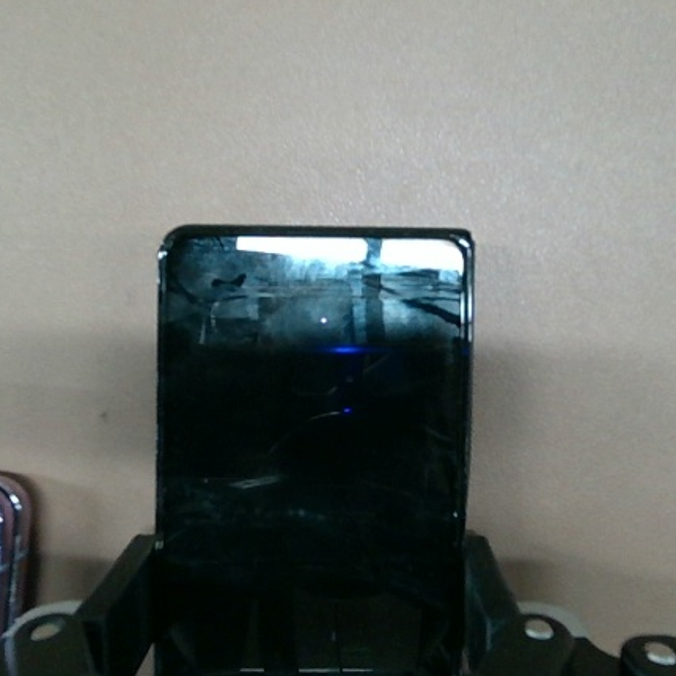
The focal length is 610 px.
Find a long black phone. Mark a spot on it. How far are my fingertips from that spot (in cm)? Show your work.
Where the fingertips would meet: at (309, 559), depth ≈ 16.4 cm
Long black phone: at (316, 345), depth ≈ 12.8 cm
Ahead = object depth - fingertip depth = 12.8 - 16.4 = -3.6 cm
Right of the fingertips ≈ 0.4 cm
Down from the fingertips ≈ -5.9 cm
Distance = √(ahead² + right² + down²) = √((-3.6)² + 0.4² + (-5.9)²) = 6.9 cm
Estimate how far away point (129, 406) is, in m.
0.154
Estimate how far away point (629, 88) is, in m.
0.141
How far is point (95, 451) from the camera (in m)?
0.156
